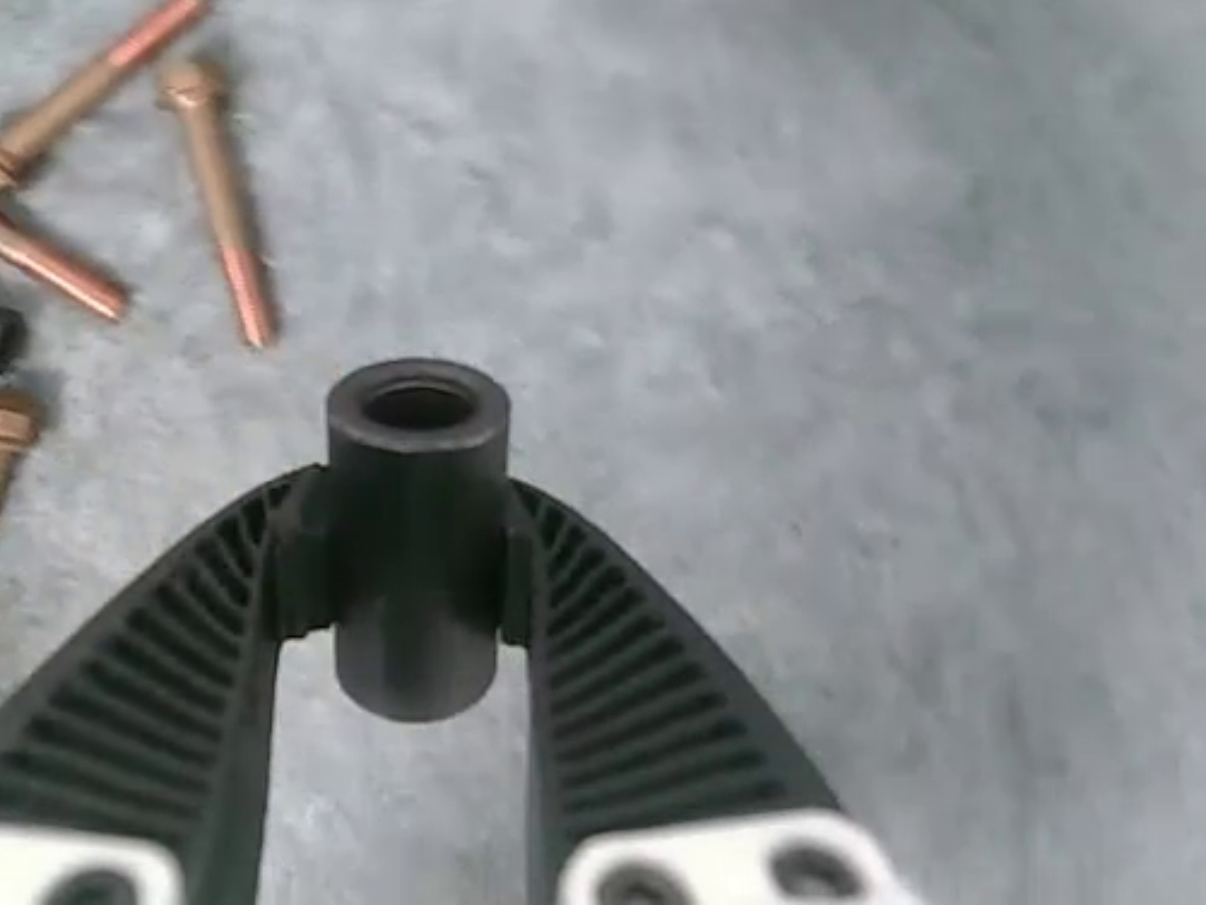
(1) How about the short black metal cylindrical sleeve at column 415, row 494, does it exceed 0.038 m across?
Solution: no
(2) how far away is the grey carpeted worktop at column 891, row 114 from the short black metal cylindrical sleeve at column 415, row 494
Measure in metres. Round it.
Solution: 0.20 m
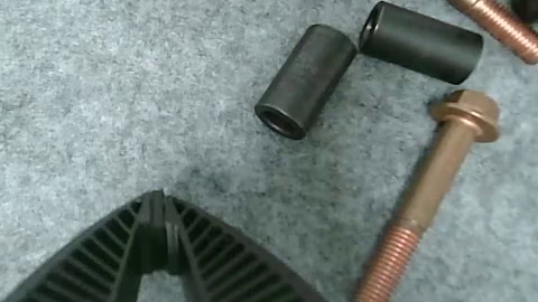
(3) How about the black sleeve at column 304, row 82, does it exceed 0.04 m across?
Solution: no
(4) how far away is the black sleeve at column 304, row 82 from the bolt at column 425, row 199
Measure in metres. Round it.
Solution: 0.05 m
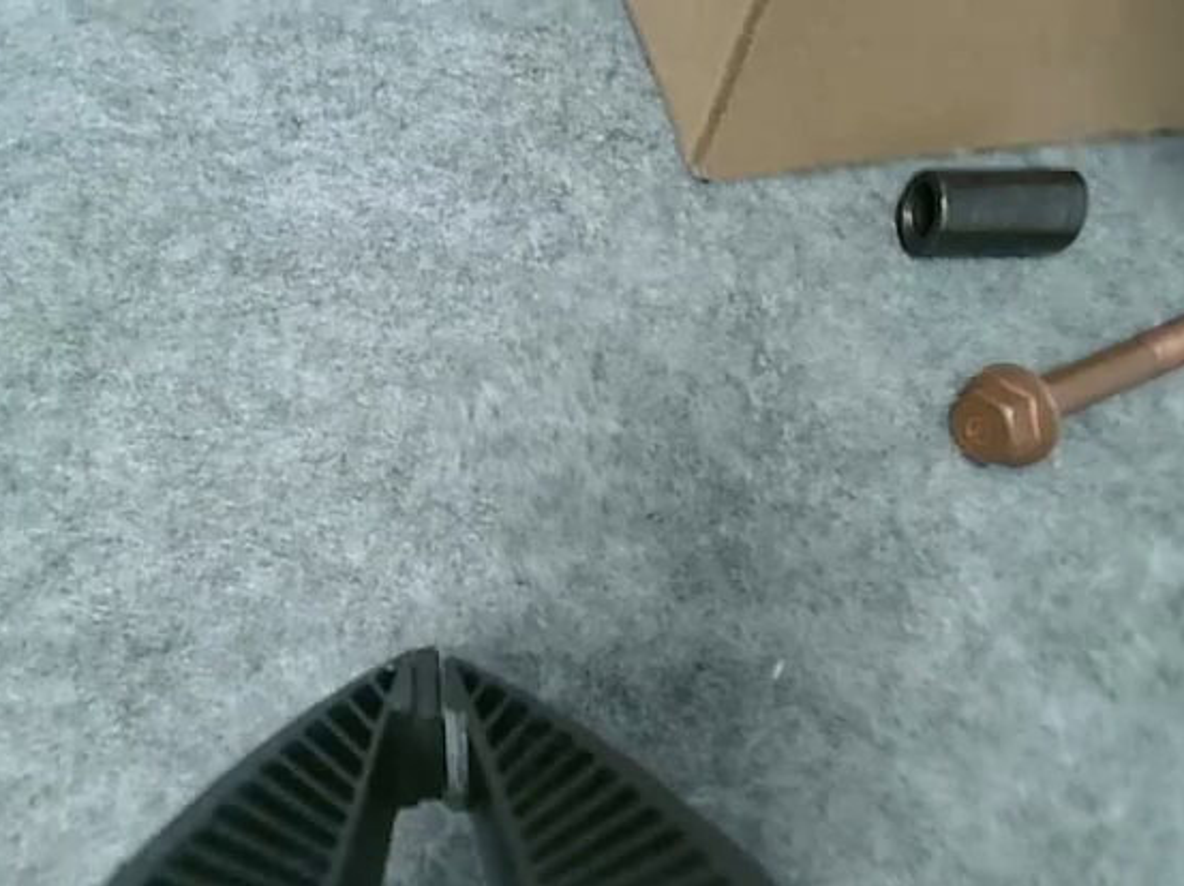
(5) How about the loose sleeve at column 990, row 215, does it exceed 0.03 m across?
Solution: no
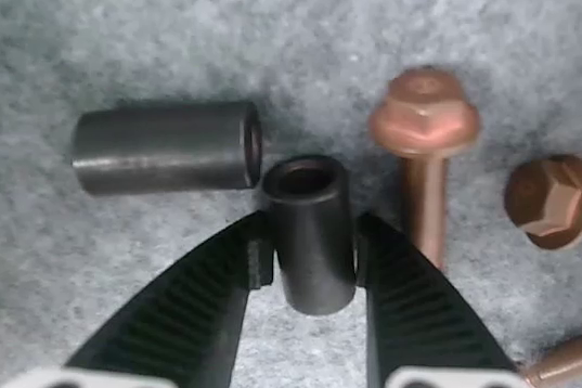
(6) How about the black metal sleeve at column 309, row 214, does it exceed 0.04 m across?
Solution: no
